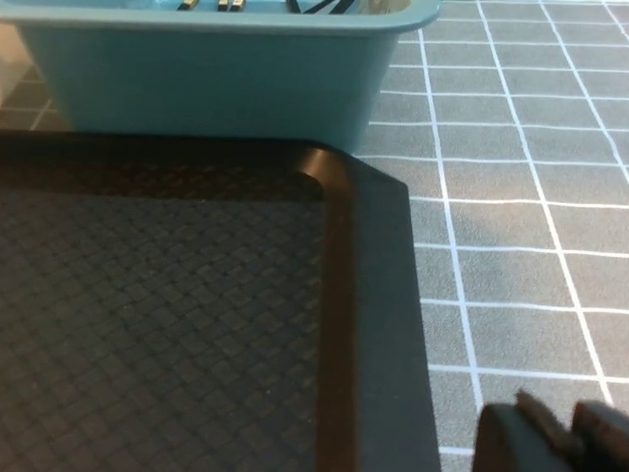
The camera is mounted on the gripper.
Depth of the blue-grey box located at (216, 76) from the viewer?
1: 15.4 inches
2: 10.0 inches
1
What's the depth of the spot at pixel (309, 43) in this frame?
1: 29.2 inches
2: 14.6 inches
2
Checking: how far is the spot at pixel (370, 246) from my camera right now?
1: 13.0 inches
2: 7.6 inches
1
